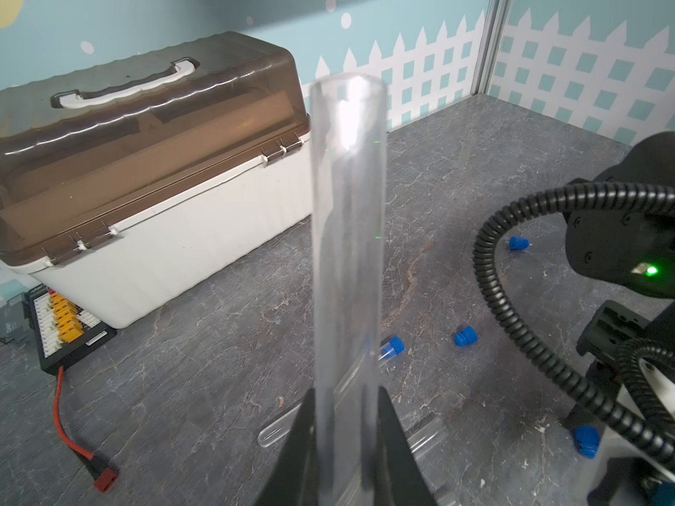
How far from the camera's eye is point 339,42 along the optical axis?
0.50 metres

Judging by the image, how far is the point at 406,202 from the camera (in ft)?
1.52

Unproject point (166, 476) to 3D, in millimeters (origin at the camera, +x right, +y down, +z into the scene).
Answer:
(-150, 184, 258)

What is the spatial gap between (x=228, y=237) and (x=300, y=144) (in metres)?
0.14

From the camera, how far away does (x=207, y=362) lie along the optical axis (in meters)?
0.32

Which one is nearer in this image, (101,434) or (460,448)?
(460,448)

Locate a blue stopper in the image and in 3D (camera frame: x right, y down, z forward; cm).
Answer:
[395,343], at (6.1, 8.9, 29.9)

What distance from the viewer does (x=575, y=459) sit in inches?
9.18

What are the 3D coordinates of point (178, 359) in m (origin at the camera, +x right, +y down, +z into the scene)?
(-0.179, 0.112, 0.326)

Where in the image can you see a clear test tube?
(348, 228)

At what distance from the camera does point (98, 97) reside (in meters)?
0.26

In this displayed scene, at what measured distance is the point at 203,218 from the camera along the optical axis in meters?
0.33

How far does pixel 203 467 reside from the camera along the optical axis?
259 millimetres

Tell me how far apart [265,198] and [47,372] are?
11.63 inches

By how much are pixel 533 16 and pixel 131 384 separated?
940 millimetres

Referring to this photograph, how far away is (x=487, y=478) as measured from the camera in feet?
0.76

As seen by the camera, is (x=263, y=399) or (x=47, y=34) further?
(x=47, y=34)

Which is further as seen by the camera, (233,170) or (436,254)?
(436,254)

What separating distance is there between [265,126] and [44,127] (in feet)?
0.62
